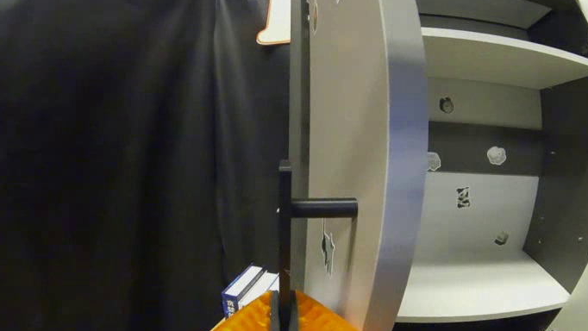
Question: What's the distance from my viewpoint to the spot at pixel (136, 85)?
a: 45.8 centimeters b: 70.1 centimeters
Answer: a: 45.8 centimeters

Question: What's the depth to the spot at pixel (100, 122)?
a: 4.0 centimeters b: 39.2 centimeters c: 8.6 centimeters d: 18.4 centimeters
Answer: b: 39.2 centimeters

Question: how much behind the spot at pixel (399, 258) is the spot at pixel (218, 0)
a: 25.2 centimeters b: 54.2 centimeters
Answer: b: 54.2 centimeters

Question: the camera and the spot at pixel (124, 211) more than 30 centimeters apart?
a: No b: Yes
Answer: b: Yes

